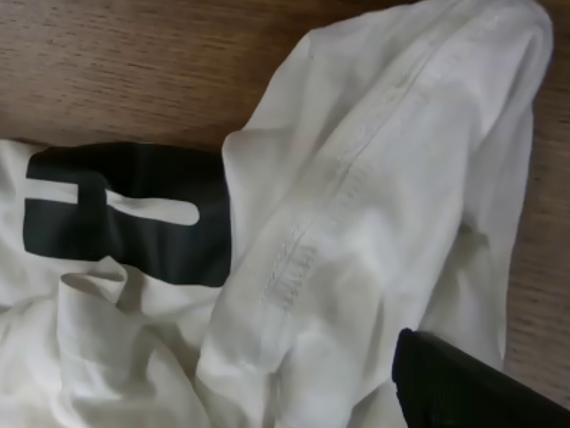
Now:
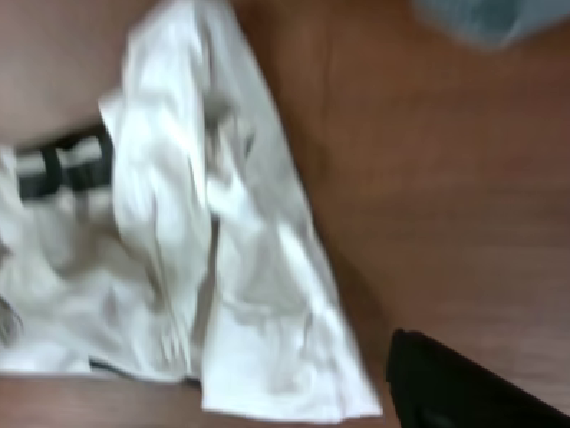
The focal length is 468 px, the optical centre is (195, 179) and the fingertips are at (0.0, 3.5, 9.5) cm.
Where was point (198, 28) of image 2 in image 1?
[512, 79]
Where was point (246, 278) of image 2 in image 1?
out of view
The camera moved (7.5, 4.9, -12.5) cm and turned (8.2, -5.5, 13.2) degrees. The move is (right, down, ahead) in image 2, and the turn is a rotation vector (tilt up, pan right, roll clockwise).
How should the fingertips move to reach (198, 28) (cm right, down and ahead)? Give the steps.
In image 1: (512, 79)
Lens distortion: small
With the camera's turn undone = (512, 79) rotated by (-8.2, 5.5, -13.2) degrees = (544, 65)
Disparity in x = 544 - 198 = 346 px
Pixels from centre = 544 - 195 = 349 px
Depth = (focal length * move right - pixels from centre * move ahead) / disparity = (468 * 7.5 - 349 * (-12.5)) / 346 = (3510 - (-4362.5)) / 346 = 7872.5 / 346 = 22.8 cm
Right of the camera = (x - centre x) * depth / focal length = (198 - 195) * 22.8 / 468 = 0.1 cm
Down from the camera = (y - centre y) * depth / focal length = (28 - 179) * 22.8 / 468 = -7.4 cm
From the fingertips = (right, down, depth) - fingertips = (0.1, -7.4, 22.8) - (0.0, 3.5, 9.5) = (0.1, -10.9, 13.3) cm
Between the fingers? no
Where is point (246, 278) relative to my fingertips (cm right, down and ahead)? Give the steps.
In image 1: out of view, so can't triangulate
Depth by eye: about 24.6 cm
Right of the camera = (x - centre x) * depth / focal length = (246 - 195) * 24.6 / 468 = 2.7 cm
Down from the camera = (y - centre y) * depth / focal length = (278 - 179) * 24.6 / 468 = 5.2 cm
From the fingertips = (right, down, depth) - fingertips = (2.7, 5.2, 24.6) - (0.0, 3.5, 9.5) = (2.7, 1.7, 15.1) cm
Between the fingers? no
